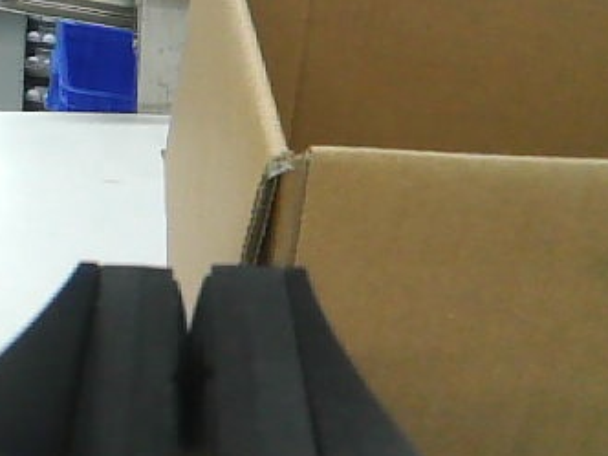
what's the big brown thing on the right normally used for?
packing and shipping stuff
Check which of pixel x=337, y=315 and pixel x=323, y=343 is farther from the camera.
pixel x=337, y=315
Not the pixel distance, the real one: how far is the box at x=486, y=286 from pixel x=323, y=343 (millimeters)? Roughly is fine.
143 mm
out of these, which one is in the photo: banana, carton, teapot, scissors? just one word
carton
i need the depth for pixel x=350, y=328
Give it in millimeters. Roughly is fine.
229 mm
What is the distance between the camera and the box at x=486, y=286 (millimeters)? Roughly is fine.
231 mm
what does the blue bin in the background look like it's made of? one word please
plastic
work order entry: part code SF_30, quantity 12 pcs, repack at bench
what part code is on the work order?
it's SF_30
